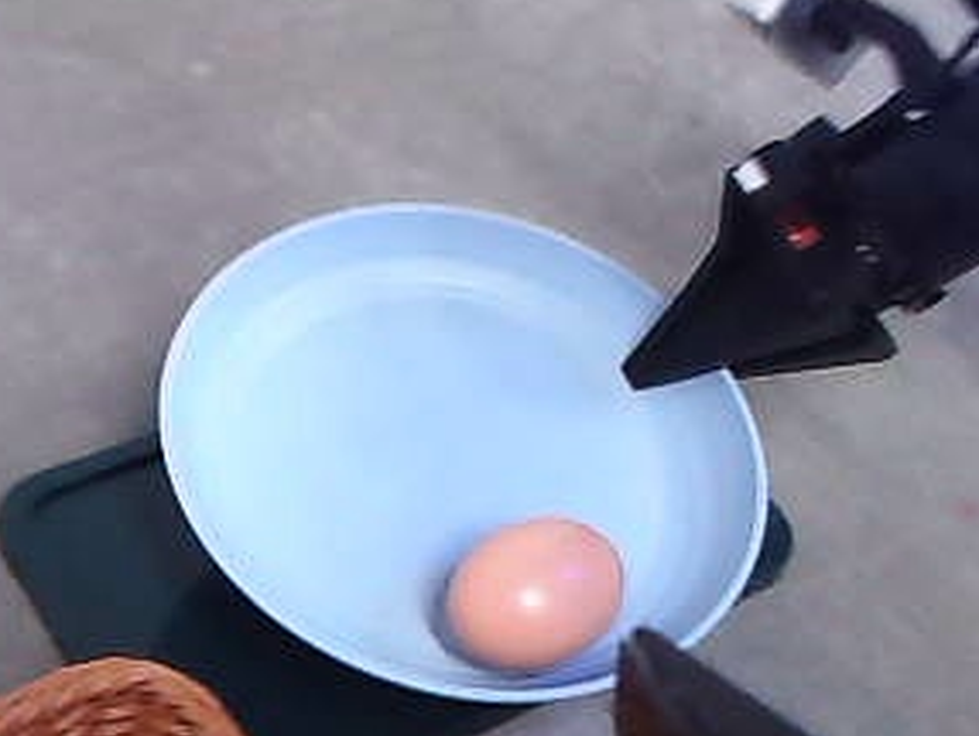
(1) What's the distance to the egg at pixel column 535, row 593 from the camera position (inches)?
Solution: 20.2 inches
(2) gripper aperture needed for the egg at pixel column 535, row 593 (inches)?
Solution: 2.3 inches
